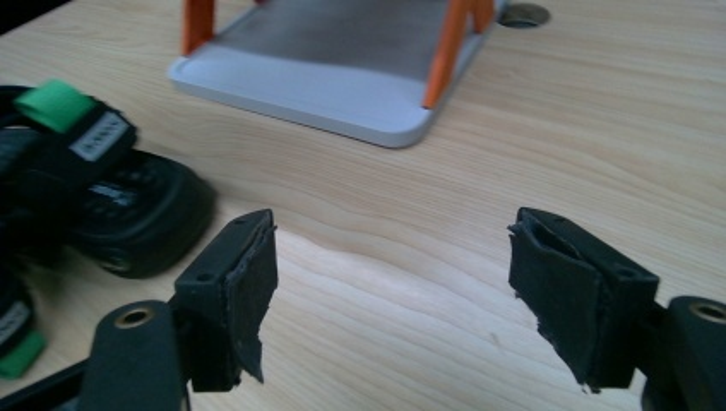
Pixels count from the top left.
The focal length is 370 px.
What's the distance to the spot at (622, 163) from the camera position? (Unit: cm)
Close to 22.0 cm.
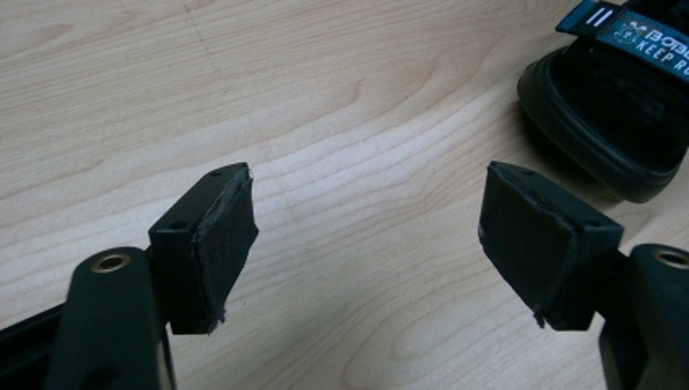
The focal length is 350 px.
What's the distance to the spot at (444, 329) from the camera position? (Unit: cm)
Close to 14.3 cm.
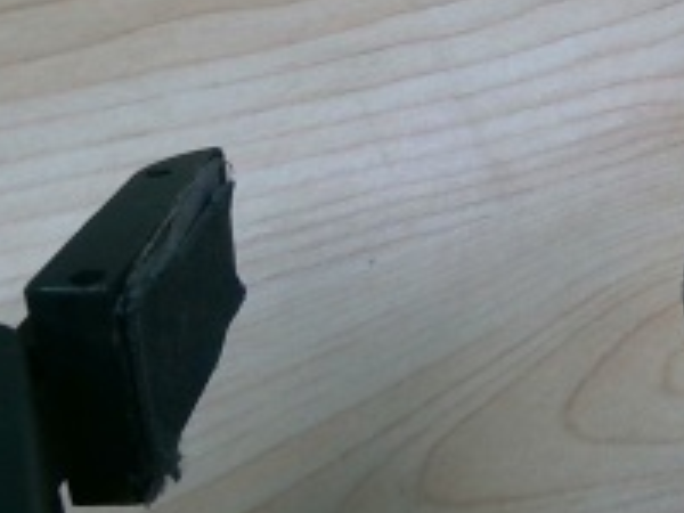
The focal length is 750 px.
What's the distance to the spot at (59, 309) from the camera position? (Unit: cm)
Close to 7.4 cm.
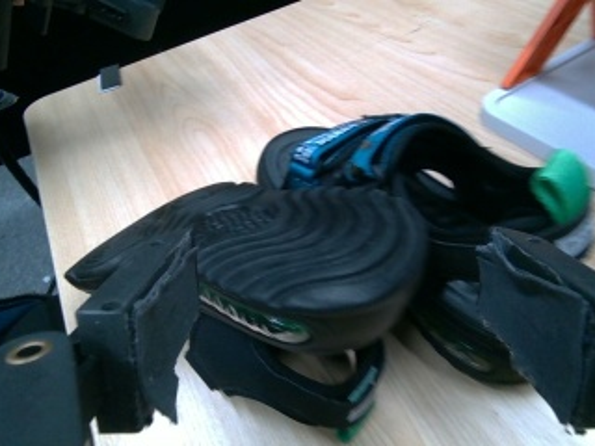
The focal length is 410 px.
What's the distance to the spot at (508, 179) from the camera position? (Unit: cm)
Close to 17.5 cm.
